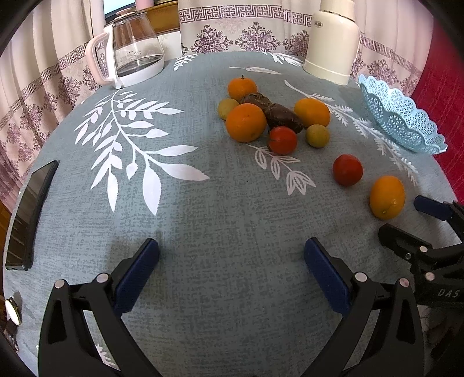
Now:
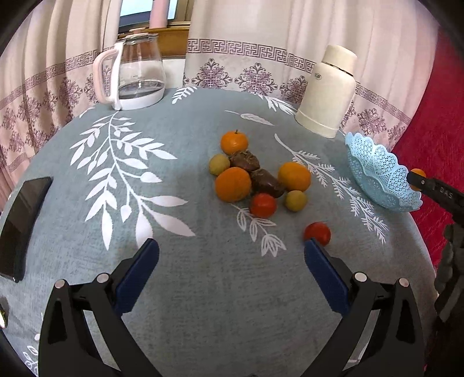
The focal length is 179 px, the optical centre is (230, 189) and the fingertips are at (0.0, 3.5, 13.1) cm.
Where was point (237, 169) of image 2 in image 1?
[247, 105]
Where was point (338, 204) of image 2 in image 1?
[363, 142]
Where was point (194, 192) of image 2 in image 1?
[204, 138]
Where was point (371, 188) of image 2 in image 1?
[394, 127]
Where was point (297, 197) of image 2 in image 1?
[319, 131]
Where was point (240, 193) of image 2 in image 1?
[255, 130]
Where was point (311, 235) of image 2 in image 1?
[341, 170]
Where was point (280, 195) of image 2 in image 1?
[299, 131]
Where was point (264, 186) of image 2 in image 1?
[281, 119]
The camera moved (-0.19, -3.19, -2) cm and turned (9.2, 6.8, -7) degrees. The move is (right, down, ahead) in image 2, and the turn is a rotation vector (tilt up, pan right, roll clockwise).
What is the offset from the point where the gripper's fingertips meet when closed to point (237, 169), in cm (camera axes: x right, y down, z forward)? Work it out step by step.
Same point in image 1: (247, 105)
Lens distortion: too large to triangulate
Depth by eye: about 18.9 cm
Right of the camera = (x - centre x) * depth / focal length = (237 - 230) * 18.9 / 179 = 0.7 cm
Down from the camera = (y - centre y) * depth / focal length = (169 - 189) * 18.9 / 179 = -2.1 cm
Offset = (right, down, depth) - fingertips = (0.7, -2.1, 18.9) - (0.0, 3.5, 13.1) = (0.7, -5.6, 5.8) cm
Would the fingertips close on that exact spot? no
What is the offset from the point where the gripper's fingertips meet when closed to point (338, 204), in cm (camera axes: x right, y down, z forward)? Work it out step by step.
Same point in image 1: (363, 142)
Lens distortion: too large to triangulate
Depth by eye: about 22.5 cm
Right of the camera: about 15.7 cm
Down from the camera: about 2.0 cm
Offset = (right, down, depth) - fingertips = (15.7, 2.0, 22.5) - (0.0, 3.5, 13.1) = (15.7, -1.5, 9.4) cm
Would the fingertips close on that exact spot? no
